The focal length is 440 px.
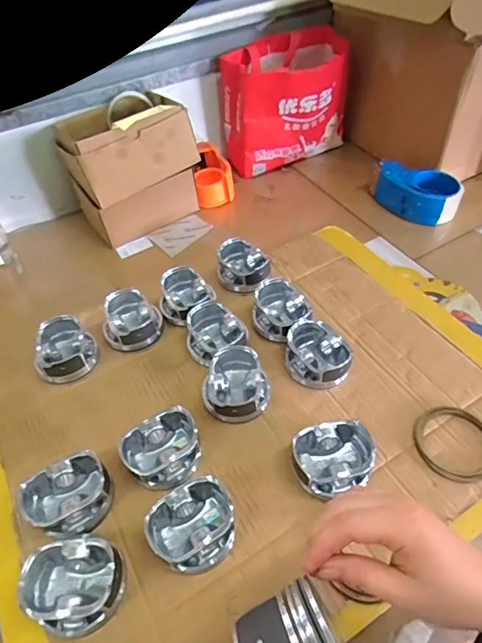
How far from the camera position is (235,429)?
0.54 m

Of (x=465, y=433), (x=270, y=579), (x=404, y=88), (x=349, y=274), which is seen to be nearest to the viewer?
(x=270, y=579)

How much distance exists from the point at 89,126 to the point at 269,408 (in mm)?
568

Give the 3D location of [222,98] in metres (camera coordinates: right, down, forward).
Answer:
(-0.036, -0.425, 0.834)

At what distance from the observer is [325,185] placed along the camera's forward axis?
853 mm

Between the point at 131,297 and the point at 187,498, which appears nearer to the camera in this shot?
the point at 187,498

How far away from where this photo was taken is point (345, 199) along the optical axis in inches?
32.38

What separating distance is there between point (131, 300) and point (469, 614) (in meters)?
0.54

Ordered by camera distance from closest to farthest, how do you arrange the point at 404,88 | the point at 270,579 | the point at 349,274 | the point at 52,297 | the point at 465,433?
1. the point at 270,579
2. the point at 465,433
3. the point at 349,274
4. the point at 404,88
5. the point at 52,297

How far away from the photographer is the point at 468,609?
0.25 m

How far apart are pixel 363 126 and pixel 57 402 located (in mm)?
796

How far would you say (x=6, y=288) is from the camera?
0.79m

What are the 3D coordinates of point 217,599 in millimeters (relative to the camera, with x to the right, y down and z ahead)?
(-23, 269, 423)

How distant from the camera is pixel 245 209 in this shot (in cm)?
84.7

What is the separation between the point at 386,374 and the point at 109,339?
387 mm

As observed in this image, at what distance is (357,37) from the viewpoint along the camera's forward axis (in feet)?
2.68

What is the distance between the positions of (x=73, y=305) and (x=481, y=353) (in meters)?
0.76

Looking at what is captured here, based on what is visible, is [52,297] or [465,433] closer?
[465,433]

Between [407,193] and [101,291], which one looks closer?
[407,193]

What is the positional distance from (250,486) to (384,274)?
405 millimetres

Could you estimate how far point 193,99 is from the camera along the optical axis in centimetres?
83.9

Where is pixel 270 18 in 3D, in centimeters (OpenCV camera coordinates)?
(5.3, -54.3, 78.4)

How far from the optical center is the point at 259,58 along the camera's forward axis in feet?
2.62
